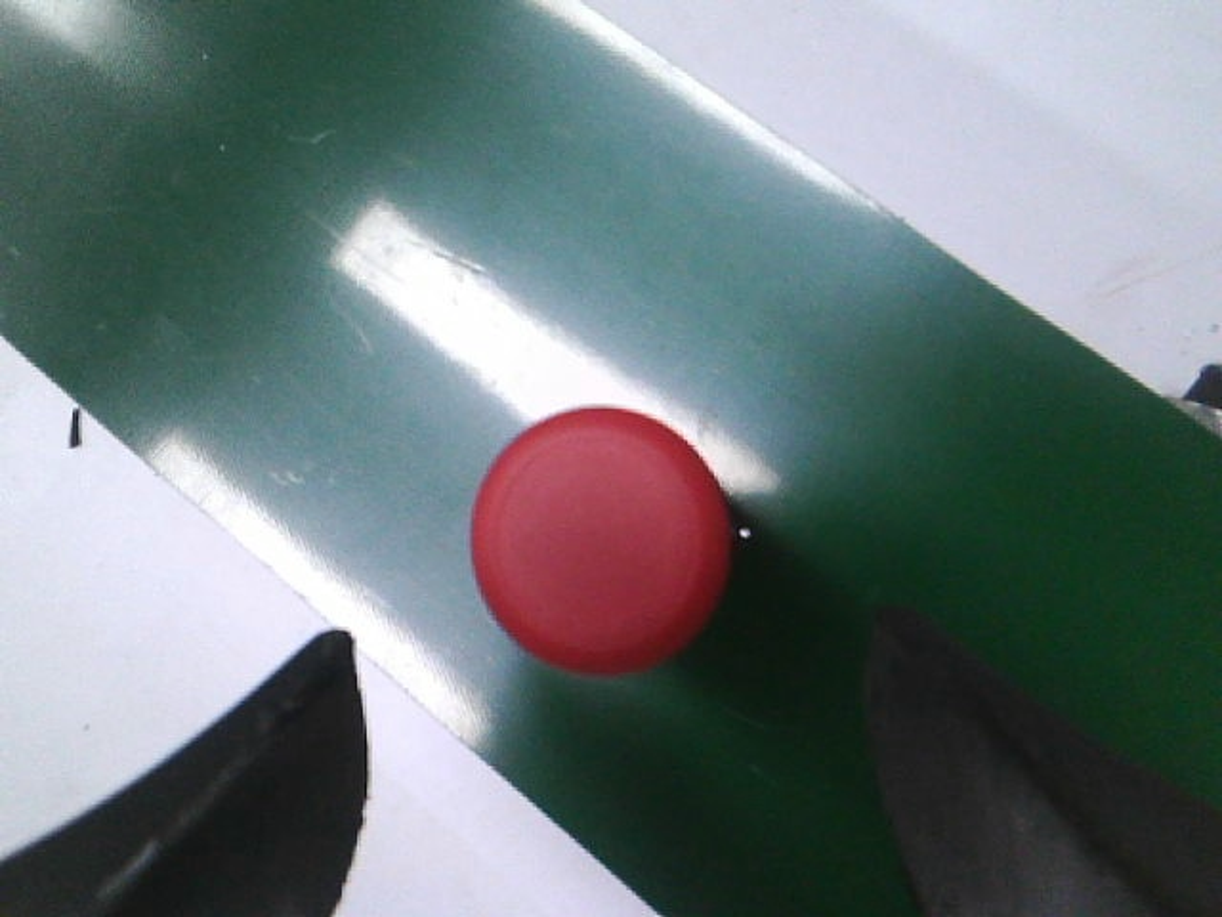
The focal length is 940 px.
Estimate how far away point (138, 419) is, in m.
0.22
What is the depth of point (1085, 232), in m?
0.27
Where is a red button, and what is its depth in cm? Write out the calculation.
Location: (600, 520)
Opposite edges: (601, 409), (601, 673)
Size in the image = 673 - 409 = 264 px
Actual size ≈ 3.8 cm
Depth = focal length * actual size / size in the image = 940 * 3.8 / 264 = 13.5 cm
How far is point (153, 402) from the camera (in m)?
0.22
